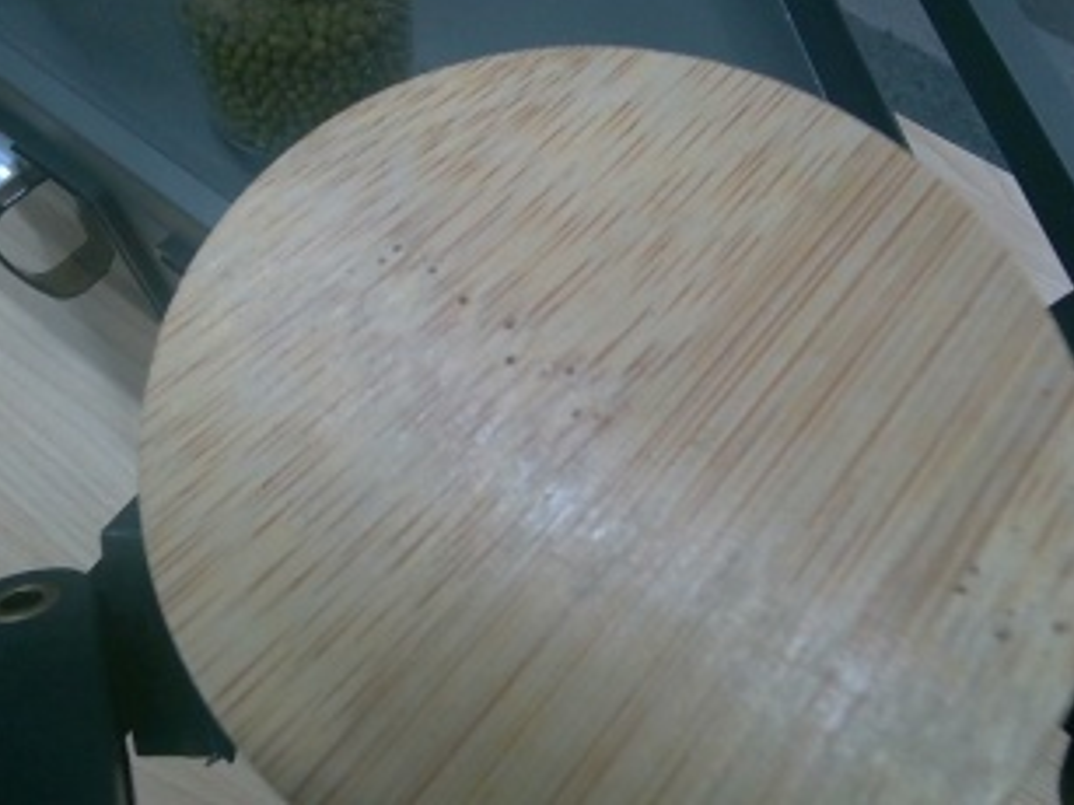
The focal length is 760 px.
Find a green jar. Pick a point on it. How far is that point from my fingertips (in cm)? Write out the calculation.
Where the fingertips would meet: pixel (549, 429), depth: about 11.2 cm
Green jar: pixel (295, 26), depth: about 16.9 cm
Ahead = object depth - fingertip depth = 16.9 - 11.2 = 5.7 cm
Right of the fingertips: about -5.2 cm
Down from the fingertips: about -8.7 cm
Straight-line distance = sqrt(ahead^2 + right^2 + down^2) = sqrt(5.7^2 + (-5.2)^2 + (-8.7)^2) = 11.6 cm
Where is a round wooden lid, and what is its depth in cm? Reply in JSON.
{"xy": [617, 449], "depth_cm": 6.4}
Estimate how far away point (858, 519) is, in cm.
6.2
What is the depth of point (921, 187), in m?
0.071
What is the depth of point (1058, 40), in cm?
146.6
